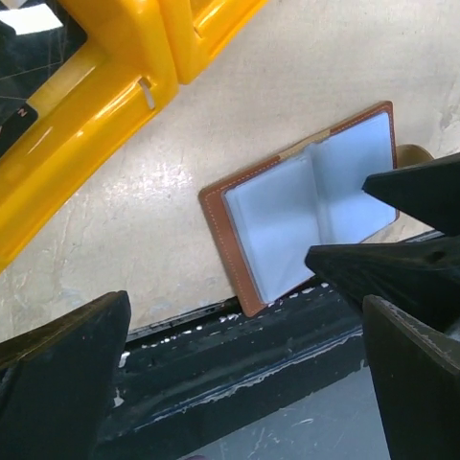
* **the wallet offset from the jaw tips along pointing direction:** 11.9 cm
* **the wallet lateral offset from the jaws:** right: 2.6 cm
